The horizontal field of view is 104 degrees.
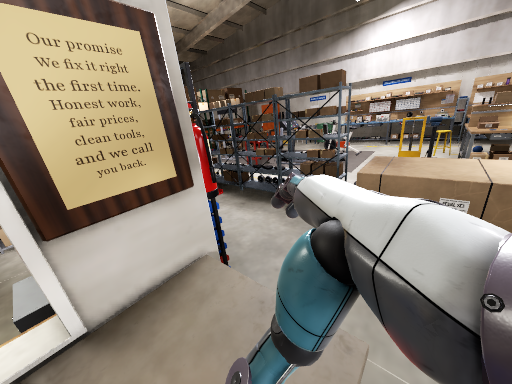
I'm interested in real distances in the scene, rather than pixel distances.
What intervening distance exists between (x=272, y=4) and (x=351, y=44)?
171.60 inches

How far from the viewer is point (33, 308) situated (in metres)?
1.143

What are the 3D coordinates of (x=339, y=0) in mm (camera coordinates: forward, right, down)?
(7904, 3269, -7498)

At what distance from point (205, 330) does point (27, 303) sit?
1.429 metres

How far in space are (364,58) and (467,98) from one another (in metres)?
3.721

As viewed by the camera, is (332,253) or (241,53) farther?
(241,53)

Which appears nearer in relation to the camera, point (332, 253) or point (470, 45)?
point (332, 253)

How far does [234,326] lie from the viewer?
0.501 metres

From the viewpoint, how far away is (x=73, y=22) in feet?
1.371

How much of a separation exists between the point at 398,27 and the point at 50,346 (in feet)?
34.813

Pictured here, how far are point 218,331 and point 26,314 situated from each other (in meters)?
1.362

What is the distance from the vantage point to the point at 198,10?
885.7 centimetres

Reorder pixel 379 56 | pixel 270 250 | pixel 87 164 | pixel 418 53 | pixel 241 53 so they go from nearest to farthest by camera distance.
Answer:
1. pixel 87 164
2. pixel 270 250
3. pixel 418 53
4. pixel 379 56
5. pixel 241 53

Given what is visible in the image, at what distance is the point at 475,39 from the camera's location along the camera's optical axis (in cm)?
615.5

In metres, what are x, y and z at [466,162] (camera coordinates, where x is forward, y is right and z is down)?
(2.234, 2.330, -0.327)

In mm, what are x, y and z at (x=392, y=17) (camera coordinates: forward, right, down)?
(7131, 4822, -6164)

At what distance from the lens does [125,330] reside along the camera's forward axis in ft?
1.717

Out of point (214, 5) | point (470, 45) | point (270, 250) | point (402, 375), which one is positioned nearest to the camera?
point (402, 375)

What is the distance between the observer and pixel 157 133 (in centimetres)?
57.7

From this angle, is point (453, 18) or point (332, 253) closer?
point (332, 253)

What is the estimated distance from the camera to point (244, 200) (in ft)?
13.670

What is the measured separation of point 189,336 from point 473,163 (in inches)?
121.85

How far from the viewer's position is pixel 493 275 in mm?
48
